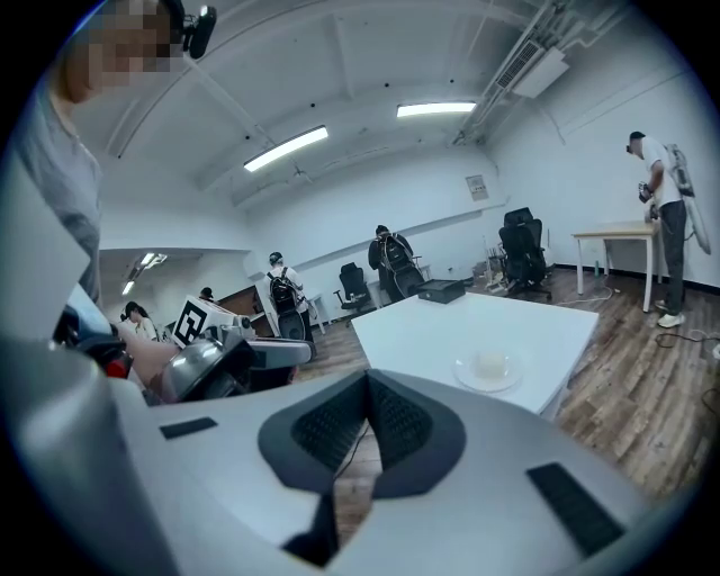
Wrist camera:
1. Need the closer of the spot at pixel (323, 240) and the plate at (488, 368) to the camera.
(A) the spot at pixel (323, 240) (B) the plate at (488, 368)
(B)
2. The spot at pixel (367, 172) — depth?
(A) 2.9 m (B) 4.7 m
(A)
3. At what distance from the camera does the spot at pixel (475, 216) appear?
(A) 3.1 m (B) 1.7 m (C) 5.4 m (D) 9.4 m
(A)
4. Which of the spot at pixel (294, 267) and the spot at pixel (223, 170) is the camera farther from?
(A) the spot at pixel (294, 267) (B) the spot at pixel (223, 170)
(A)
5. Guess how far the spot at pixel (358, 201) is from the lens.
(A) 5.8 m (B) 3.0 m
(B)
